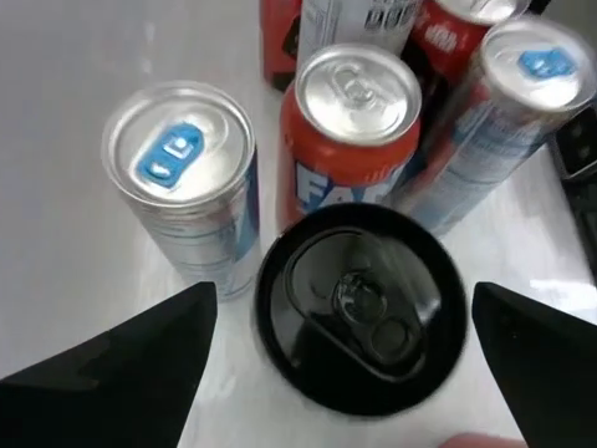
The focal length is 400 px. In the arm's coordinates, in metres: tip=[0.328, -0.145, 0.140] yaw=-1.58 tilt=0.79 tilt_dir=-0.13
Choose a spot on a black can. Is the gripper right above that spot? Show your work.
Black can: at (357, 305)
Spot straight below the gripper: (341, 297)
Gap right in the picture ≈ 0.003 m
Gap up in the picture ≈ -0.003 m
Picture right, in the arm's axes = (cos(yaw), sin(yaw)) = (cos(-1.58), sin(-1.58)) = (-0.009, -1.000)
Picture up, in the arm's axes = (-sin(yaw), cos(yaw)) = (1.000, -0.009)
Move = gap right × picture right + gap up × picture up = 0.003 × (-0.009, -1.000) + (-0.003) × (1.000, -0.009) = (-0.003, -0.003) m
Goal = tip + move = (0.328, -0.145) + (-0.003, -0.003) = (0.325, -0.148) m
Distance to move = √((-0.003)² + (-0.003)²) = 0.004 m
Lined up (within 0.02 m)? 0.004 < 0.02, so yes
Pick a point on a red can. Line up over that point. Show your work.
Red can: at (352, 118)
Spot straight below the gripper: (341, 297)
Gap right in the picture ≈ 0.013 m
Gap up in the picture ≈ 0.082 m
Picture right, in the arm's axes = (cos(yaw), sin(yaw)) = (cos(-1.58), sin(-1.58)) = (-0.009, -1.000)
Picture up, in the arm's axes = (-sin(yaw), cos(yaw)) = (1.000, -0.009)
Move = gap right × picture right + gap up × picture up = 0.013 × (-0.009, -1.000) + 0.082 × (1.000, -0.009) = (0.082, -0.014) m
Goal = tip + move = (0.328, -0.145) + (0.082, -0.014) = (0.410, -0.159) m
Distance to move = √(0.082² + (-0.014)²) = 0.083 m
Lined up before the move (within 0.02 m)? 0.083 ≥ 0.02, so no
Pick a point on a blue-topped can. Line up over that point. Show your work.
Blue-topped can: at (179, 187)
Spot straight below the gripper: (341, 297)
Gap right in the picture ≈ -0.050 m
Gap up in the picture ≈ 0.042 m
Picture right, in the arm's axes = (cos(yaw), sin(yaw)) = (cos(-1.58), sin(-1.58)) = (-0.009, -1.000)
Picture up, in the arm's axes = (-sin(yaw), cos(yaw)) = (1.000, -0.009)
Move = gap right × picture right + gap up × picture up = -0.050 × (-0.009, -1.000) + 0.042 × (1.000, -0.009) = (0.042, 0.050) m
Goal = tip + move = (0.328, -0.145) + (0.042, 0.050) = (0.370, -0.095) m
Distance to move = √(0.042² + 0.050²) = 0.065 m
Lined up before the move (within 0.02 m)? 0.065 ≥ 0.02, so no
